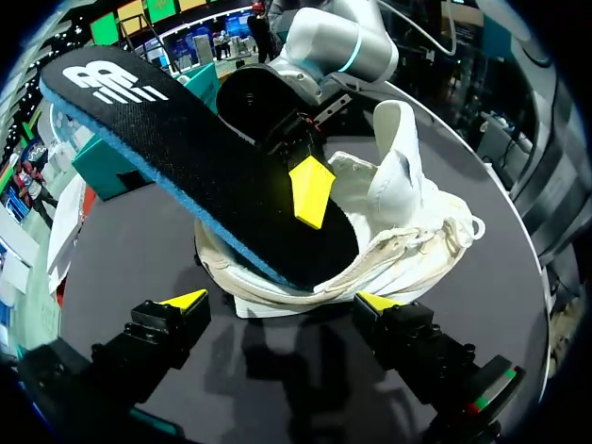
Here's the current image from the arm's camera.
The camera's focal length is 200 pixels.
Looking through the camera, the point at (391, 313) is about 73 mm away.
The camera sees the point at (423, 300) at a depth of 171 mm.
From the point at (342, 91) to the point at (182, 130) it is 127 mm.
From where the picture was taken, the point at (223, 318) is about 179 mm away.
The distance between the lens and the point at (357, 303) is 102 mm.
